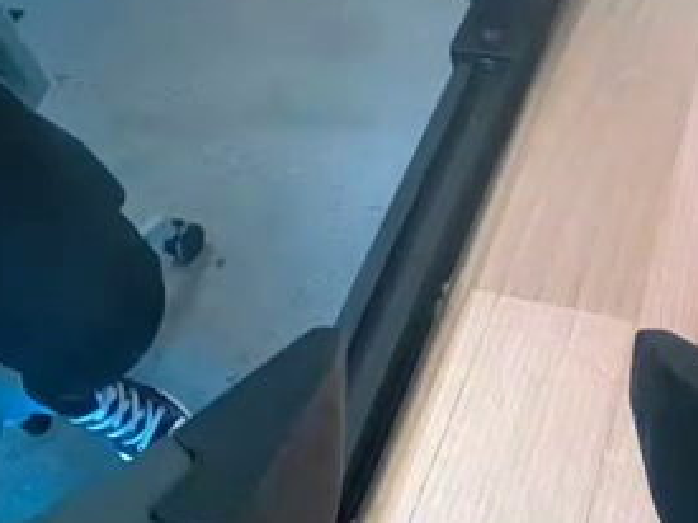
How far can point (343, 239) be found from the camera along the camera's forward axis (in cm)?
134.0

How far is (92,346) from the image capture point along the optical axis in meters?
0.67

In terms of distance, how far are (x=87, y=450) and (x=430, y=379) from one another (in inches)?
39.81

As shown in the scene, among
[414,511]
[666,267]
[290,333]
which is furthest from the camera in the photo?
[290,333]

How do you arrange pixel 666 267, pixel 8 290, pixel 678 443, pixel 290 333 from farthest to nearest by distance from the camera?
pixel 290 333
pixel 8 290
pixel 666 267
pixel 678 443

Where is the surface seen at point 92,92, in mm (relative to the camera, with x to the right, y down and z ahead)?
(-527, -352, 1758)

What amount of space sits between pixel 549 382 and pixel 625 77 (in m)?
0.11

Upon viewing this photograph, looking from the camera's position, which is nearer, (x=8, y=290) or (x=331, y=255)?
(x=8, y=290)

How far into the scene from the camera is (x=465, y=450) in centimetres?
19.6

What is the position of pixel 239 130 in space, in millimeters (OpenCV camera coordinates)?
(-198, -244, 1558)

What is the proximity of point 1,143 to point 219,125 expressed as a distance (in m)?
0.97

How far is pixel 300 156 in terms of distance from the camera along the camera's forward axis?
1473mm

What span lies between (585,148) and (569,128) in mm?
10

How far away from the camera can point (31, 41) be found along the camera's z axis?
1.95 metres

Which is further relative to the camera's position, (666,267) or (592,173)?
(592,173)

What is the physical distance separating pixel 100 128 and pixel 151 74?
6.24 inches

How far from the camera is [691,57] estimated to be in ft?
0.83

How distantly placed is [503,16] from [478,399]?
5.47 inches

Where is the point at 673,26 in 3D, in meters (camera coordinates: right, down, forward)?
(0.109, -0.078, 0.264)

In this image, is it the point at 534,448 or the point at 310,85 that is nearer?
the point at 534,448

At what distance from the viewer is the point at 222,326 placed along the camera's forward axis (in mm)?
1304

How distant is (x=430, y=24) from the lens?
1590 millimetres

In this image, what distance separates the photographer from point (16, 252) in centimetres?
62.4
